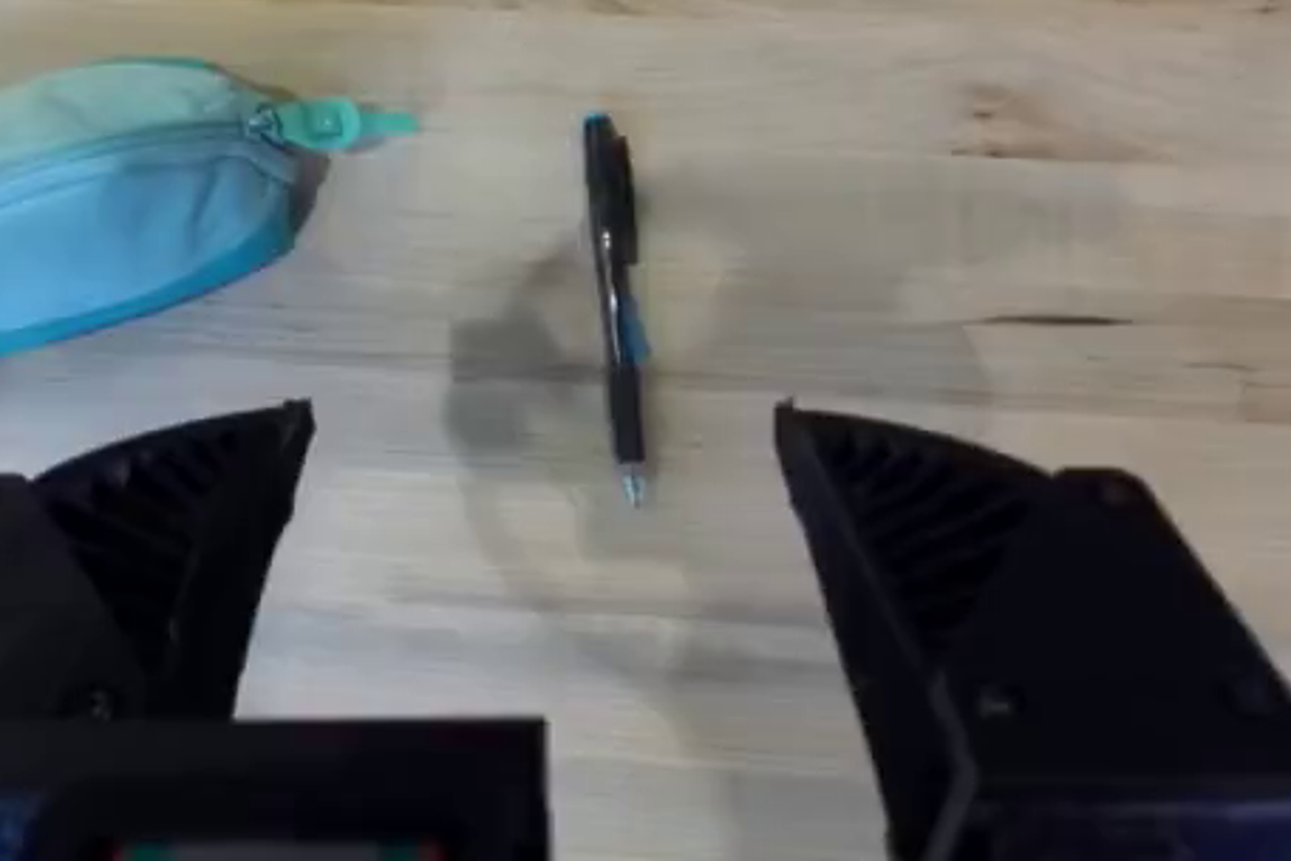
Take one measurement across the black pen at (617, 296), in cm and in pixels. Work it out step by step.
Real span ≈ 14.5 cm
Opposite edges: (604, 113), (633, 500)
Apparent span = √((633 − 604)² + (500 − 113)²) = 388 px
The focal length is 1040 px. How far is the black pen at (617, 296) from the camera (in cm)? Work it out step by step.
Depth = focal length × real span / apparent span = 1040 × 14.5 / 388 = 38.9 cm
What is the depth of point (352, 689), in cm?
40.9
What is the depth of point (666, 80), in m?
0.384
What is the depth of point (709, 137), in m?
0.384
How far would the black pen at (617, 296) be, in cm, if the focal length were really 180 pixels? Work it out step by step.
Depth = focal length × real span / apparent span = 180 × 14.5 / 388 = 6.7 cm
